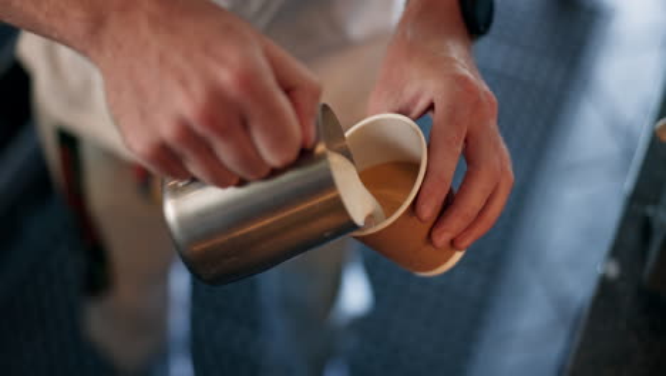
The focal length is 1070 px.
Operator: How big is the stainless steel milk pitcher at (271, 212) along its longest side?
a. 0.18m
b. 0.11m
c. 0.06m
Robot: b
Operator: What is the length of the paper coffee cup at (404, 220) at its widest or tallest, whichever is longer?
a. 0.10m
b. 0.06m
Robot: a
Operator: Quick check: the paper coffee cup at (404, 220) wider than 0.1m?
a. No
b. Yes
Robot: a
